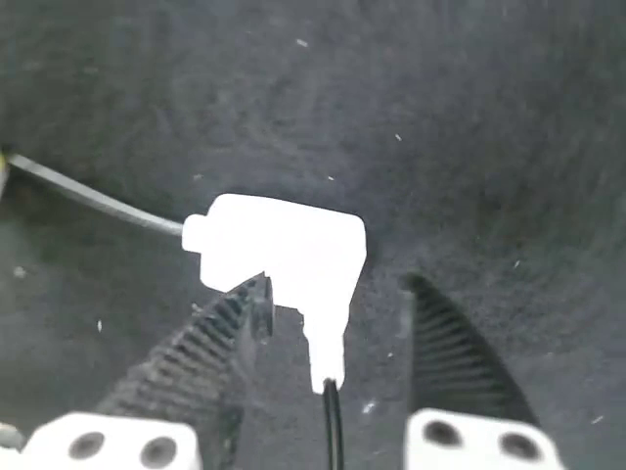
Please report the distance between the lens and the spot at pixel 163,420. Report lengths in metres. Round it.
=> 0.08 m.
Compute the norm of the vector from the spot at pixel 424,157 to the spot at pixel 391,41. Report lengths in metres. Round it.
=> 0.03 m.
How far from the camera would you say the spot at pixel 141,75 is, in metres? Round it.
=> 0.13 m.
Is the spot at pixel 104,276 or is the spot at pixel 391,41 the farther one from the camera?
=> The spot at pixel 104,276.
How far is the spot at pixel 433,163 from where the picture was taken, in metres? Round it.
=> 0.14 m.
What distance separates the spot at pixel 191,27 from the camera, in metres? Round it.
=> 0.12 m.
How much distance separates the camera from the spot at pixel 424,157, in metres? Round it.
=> 0.14 m.
